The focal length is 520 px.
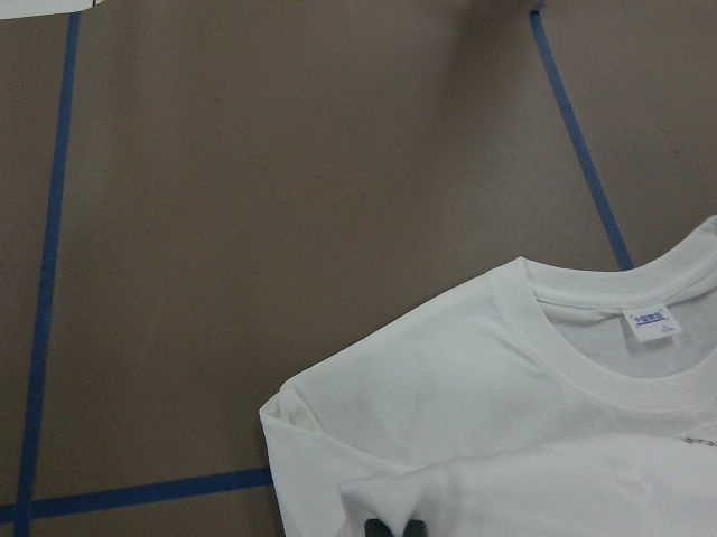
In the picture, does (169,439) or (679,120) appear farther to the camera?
(679,120)

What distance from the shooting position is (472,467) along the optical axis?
0.22 m

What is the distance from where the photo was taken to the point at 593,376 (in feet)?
1.08

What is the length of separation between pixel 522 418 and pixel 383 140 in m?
0.22

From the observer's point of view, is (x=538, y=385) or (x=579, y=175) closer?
(x=538, y=385)

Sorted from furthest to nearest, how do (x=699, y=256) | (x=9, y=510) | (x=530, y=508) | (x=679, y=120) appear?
(x=679, y=120) → (x=699, y=256) → (x=9, y=510) → (x=530, y=508)

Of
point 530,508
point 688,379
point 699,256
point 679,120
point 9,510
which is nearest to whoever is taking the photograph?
point 530,508

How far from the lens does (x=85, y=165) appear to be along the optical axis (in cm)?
39.1

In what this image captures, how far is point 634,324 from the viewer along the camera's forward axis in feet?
1.12

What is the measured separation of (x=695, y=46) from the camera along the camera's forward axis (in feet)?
1.45

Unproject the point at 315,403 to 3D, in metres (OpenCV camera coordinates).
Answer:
(-0.027, 0.081, 0.321)

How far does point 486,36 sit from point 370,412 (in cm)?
33.0

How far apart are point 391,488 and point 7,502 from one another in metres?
0.24

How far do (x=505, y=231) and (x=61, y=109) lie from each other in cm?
35.7

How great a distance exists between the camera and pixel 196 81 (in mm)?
424

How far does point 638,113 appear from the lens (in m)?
0.41

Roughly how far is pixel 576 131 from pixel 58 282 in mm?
395

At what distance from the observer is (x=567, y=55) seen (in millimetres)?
437

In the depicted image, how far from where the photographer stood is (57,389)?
0.33 meters

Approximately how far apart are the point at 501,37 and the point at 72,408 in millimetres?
431

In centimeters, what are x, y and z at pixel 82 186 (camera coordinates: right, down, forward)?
(-20.4, -6.3, 38.4)

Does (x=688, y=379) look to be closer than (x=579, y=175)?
Yes

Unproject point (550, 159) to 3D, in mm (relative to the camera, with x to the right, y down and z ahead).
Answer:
(145, -85, 396)
